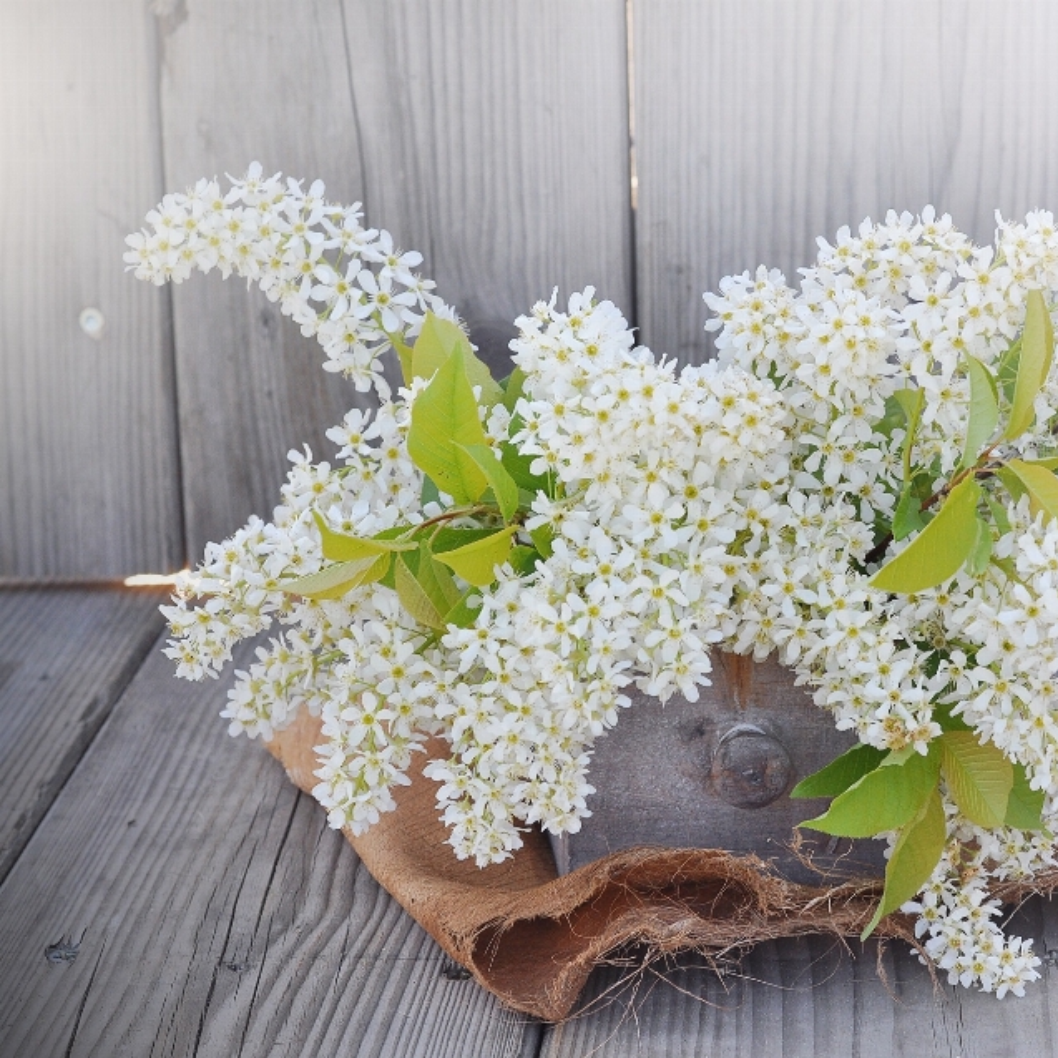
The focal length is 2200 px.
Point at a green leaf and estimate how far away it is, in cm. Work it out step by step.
Position in the image: (449, 431)
Edges: (454, 347), (455, 500)
Size in the image = sqrt((455 - 454)**2 + (500 - 347)**2) = 153 px
Real size ~ 5.6 cm
Depth = focal length * real size / size in the image = 2200 * 5.6 / 153 = 80.5 cm
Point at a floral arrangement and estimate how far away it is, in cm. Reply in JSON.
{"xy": [764, 524], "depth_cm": 82.2}
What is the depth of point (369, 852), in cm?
92.5
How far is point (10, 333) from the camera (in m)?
1.153
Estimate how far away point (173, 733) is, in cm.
105.2
